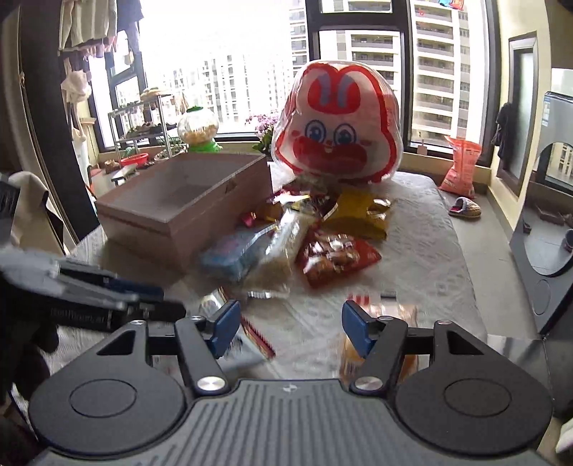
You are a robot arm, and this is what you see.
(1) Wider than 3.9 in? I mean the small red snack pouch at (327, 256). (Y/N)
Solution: N
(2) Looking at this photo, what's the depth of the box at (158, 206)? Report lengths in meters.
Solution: 0.423 m
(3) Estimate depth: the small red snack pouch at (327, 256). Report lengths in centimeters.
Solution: 26.3 cm
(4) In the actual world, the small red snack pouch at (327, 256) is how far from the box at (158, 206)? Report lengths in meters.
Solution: 0.320 m
